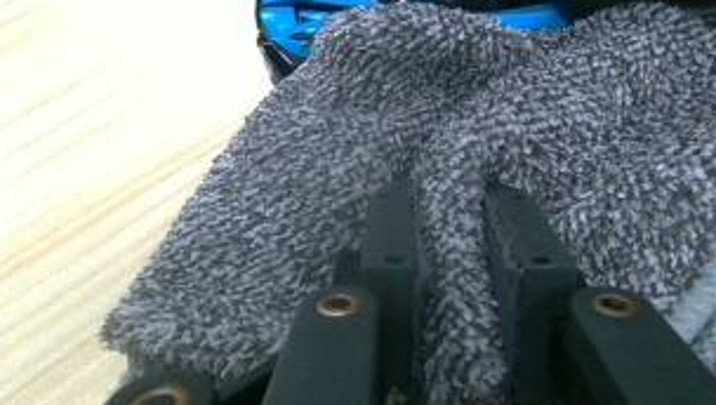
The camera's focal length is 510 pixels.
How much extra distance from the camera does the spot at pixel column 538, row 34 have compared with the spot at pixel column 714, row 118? 0.027 metres
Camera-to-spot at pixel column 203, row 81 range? 0.161 metres
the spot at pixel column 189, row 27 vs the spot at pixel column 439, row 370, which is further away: the spot at pixel column 189, row 27
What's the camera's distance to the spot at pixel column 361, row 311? 0.064 metres
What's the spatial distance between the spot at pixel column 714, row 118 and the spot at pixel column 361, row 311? 0.071 metres
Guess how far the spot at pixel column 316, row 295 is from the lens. 0.068 metres
